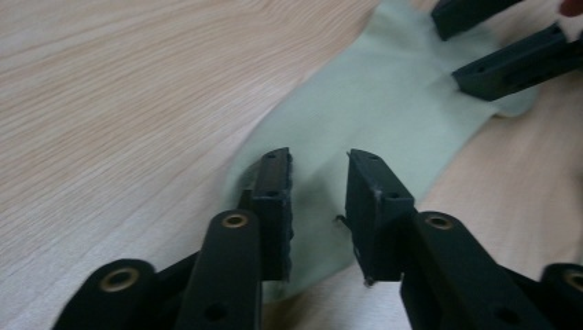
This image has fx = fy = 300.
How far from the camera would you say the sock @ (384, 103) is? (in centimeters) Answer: Around 13.3 centimeters
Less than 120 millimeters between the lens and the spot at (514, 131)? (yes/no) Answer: No
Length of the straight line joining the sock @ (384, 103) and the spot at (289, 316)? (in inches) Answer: Around 3.7 inches
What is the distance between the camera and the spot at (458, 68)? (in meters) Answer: Around 0.161 meters
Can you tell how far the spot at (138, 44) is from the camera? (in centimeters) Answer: Around 14.0 centimeters
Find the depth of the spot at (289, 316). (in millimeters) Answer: Around 97 millimeters
